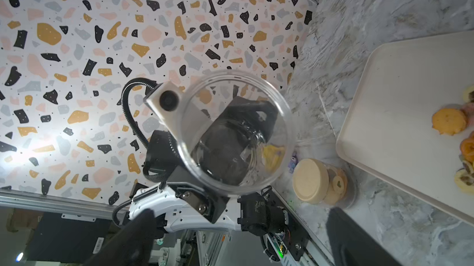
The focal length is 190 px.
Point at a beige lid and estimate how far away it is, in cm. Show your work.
Location: (310, 176)
Edge pixels: (293, 175), (328, 186)
Size in pixels = sqrt((328 - 293)^2 + (186 - 175)^2) = 37 px
Real size: about 7.6 cm
Distance = focal length * real size / size in pixels = 190 * 7.6 / 37 = 39.0 cm
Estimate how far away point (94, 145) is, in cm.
66.6
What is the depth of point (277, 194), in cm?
62.7
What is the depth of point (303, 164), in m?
0.413
